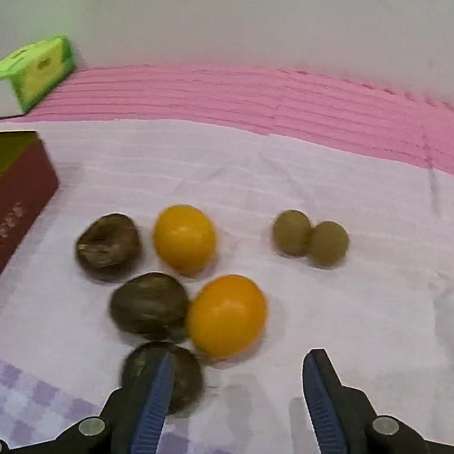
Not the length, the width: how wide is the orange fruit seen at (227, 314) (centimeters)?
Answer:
4.0 centimeters.
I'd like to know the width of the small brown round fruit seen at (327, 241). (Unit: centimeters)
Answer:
2.2 centimeters.
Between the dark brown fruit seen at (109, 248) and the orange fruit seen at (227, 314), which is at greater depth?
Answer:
The dark brown fruit.
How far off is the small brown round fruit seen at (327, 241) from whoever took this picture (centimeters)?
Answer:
19.7 centimeters.
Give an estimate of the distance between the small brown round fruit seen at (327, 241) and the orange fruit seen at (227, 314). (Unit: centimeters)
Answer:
7.7 centimeters.
